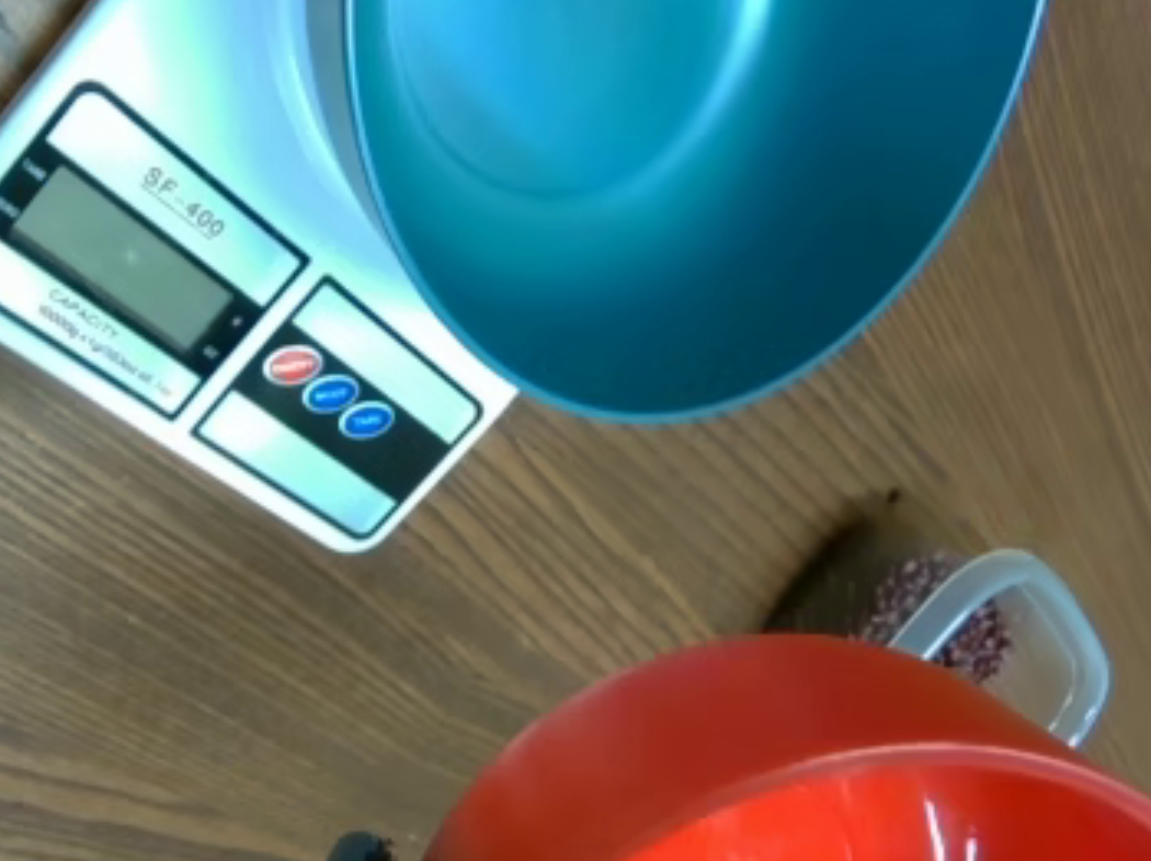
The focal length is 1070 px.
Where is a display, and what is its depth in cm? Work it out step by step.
Position in the image: (73, 225)
Edges: (35, 198), (212, 323)
Size in the image = sqrt((212 - 35)^2 + (323 - 198)^2) = 217 px
Actual size ≈ 5.0 cm
Distance from the camera = focal length * actual size / size in the image = 1070 * 5.0 / 217 = 24.7 cm
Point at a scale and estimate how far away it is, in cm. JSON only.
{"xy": [149, 241], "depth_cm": 25.2}
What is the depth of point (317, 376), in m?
0.29
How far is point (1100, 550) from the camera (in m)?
0.58
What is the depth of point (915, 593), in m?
0.42
